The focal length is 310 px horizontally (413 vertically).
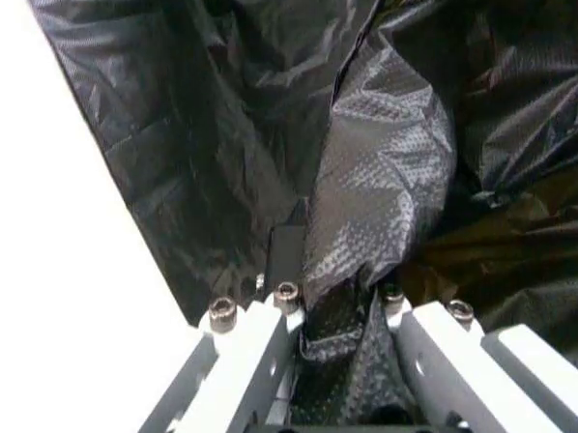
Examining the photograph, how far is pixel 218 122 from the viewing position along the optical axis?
0.29 meters

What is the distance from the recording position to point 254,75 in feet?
1.03

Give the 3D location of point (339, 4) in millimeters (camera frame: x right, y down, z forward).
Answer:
(51, -159, 313)

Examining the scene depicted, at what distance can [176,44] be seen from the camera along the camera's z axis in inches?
10.06

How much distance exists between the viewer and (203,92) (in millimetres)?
279

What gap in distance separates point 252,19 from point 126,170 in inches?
6.47

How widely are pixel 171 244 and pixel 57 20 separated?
0.405 ft

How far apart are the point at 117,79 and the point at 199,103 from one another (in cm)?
7.3

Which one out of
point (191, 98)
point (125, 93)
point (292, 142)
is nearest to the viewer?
point (125, 93)

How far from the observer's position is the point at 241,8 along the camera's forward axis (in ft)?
0.97

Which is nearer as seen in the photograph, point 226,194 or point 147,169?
point 147,169

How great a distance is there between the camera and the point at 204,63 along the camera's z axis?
0.930 feet

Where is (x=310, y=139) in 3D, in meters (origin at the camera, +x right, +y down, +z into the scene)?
(0.023, -0.061, 0.332)

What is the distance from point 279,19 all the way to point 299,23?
0.064 ft

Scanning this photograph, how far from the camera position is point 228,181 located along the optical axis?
0.29m

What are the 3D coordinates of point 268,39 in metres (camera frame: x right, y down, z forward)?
(-0.020, -0.129, 0.304)

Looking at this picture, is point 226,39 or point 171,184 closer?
point 171,184

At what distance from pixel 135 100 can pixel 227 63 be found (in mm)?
109

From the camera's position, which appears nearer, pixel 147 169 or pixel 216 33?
pixel 147 169

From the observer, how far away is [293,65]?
1.036ft

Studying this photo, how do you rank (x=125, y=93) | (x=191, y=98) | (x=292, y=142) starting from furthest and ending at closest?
(x=292, y=142) > (x=191, y=98) > (x=125, y=93)

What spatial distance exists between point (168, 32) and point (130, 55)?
4.1cm

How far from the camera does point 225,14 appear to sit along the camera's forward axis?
296 mm
